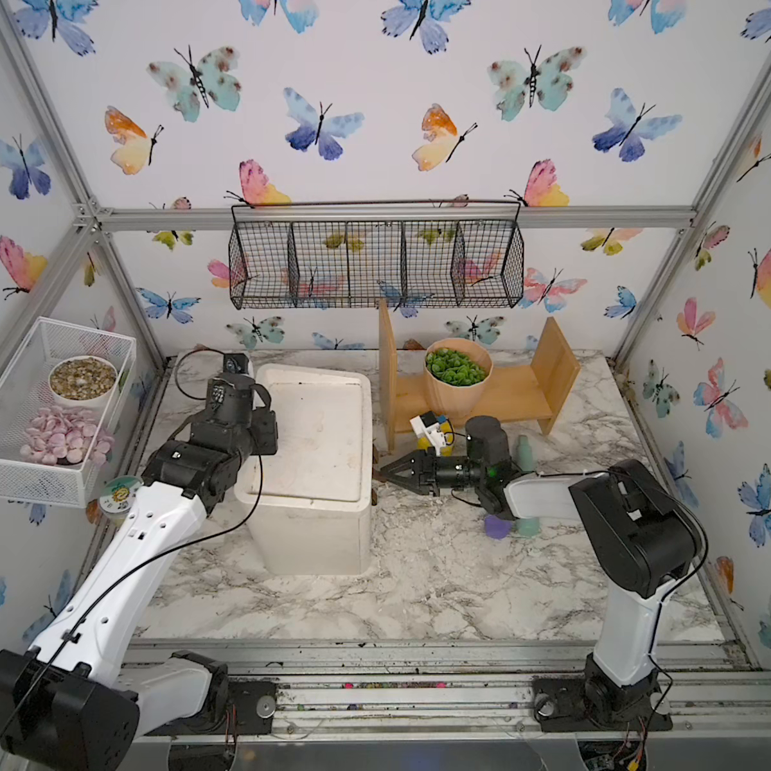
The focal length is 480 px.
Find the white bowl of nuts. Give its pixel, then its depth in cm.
(79, 380), 73.6 cm
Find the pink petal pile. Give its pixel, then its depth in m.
(54, 434), 0.636 m
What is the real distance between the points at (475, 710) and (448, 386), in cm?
54.1
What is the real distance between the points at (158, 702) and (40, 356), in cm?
57.9
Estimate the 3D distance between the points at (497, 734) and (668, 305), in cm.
93.3
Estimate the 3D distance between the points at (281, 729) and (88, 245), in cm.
93.1
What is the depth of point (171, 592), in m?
0.87
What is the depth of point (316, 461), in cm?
76.3
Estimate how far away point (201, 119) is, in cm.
83.7
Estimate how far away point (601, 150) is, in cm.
88.3
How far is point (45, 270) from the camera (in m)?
0.83
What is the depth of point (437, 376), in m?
0.93
